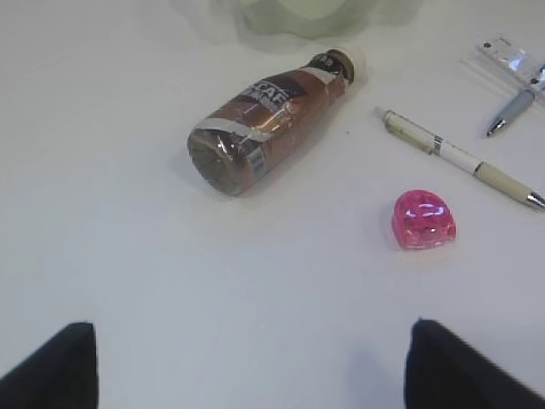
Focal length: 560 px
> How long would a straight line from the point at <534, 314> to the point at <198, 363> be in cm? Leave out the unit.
21.0
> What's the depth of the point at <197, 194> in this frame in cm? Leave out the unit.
43.2
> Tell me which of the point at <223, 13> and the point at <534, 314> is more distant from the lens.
point at <223, 13>
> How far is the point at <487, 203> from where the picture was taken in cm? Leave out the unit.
41.2
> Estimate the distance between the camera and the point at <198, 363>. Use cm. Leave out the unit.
35.0
